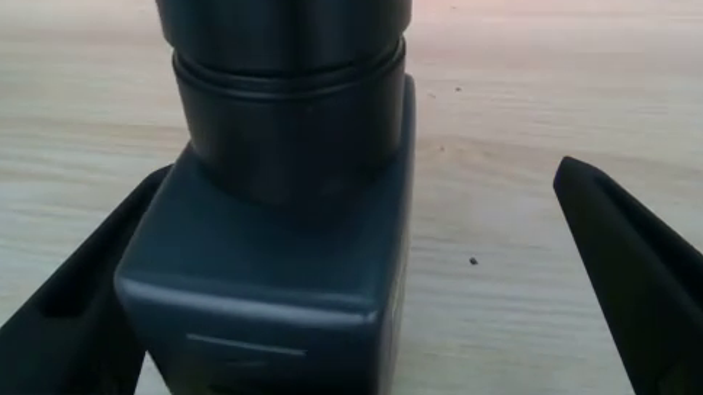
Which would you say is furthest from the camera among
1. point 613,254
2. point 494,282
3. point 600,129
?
point 600,129

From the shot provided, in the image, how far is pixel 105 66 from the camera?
324mm

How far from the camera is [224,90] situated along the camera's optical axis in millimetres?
62

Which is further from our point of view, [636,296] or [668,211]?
[668,211]

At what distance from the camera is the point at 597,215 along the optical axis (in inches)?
4.07

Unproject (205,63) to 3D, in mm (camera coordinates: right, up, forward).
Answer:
(-19, 17, 61)

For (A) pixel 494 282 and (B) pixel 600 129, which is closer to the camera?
(A) pixel 494 282

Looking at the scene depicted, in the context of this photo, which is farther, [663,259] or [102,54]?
[102,54]

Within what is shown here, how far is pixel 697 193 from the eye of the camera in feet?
0.734

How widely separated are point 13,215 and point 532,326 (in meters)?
0.239

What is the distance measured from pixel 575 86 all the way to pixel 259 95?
27.8 cm

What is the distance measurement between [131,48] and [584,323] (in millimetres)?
333

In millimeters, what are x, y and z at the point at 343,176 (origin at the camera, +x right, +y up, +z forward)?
(-1, 3, 70)

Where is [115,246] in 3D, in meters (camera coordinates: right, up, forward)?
(-0.044, -0.009, 0.088)

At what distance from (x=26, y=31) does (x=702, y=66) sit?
19.13 inches

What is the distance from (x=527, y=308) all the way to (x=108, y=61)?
31.1 centimetres

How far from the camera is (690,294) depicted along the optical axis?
82mm

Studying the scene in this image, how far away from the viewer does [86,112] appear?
28.4 cm

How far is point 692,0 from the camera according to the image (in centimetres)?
35.8

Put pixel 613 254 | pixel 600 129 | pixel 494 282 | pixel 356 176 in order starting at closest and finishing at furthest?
pixel 356 176 → pixel 613 254 → pixel 494 282 → pixel 600 129

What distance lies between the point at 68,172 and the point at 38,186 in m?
0.016

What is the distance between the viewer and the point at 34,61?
0.332 m

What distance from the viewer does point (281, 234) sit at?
0.066m
